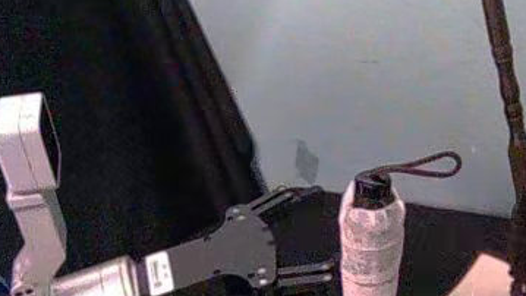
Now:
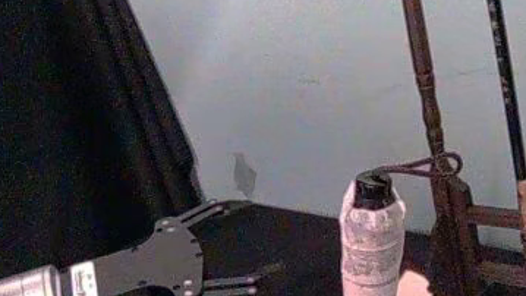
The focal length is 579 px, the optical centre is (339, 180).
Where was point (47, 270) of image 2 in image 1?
[124, 260]
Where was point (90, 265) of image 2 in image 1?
[164, 255]
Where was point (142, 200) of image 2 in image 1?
[205, 189]
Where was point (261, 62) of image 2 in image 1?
[320, 45]
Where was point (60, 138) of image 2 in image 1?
[125, 130]
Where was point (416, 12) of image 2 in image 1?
out of view
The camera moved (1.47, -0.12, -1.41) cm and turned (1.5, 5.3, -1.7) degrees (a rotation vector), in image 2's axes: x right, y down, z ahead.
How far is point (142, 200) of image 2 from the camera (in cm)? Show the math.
Same point in image 1: (205, 189)
Lens distortion: small
Without the rotation = (205, 189) rotated by (-1.5, -5.3, 1.7) degrees = (147, 200)
Shift in x = 147 - 142 = 5 px, too small to triangulate
Depth ≈ 98.7 cm
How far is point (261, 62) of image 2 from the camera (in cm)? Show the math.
Same point in image 1: (320, 45)
Lens distortion: small
Without the rotation = (320, 45) rotated by (-1.5, -5.3, 1.7) degrees = (270, 59)
Shift in x = 270 - 261 = 9 px, too small to triangulate
Depth ≈ 75.2 cm
